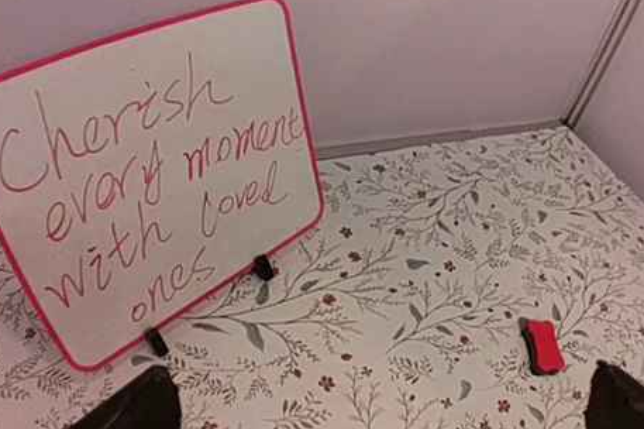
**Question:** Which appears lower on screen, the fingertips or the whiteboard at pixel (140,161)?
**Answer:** the fingertips

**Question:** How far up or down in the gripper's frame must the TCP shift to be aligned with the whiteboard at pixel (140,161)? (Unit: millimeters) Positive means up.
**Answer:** -87

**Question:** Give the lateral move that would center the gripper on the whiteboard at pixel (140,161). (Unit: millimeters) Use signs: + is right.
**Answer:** -217

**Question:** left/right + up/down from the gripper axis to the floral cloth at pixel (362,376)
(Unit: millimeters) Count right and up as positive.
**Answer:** (-21, -322)

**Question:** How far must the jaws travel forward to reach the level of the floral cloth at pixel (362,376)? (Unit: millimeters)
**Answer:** 260

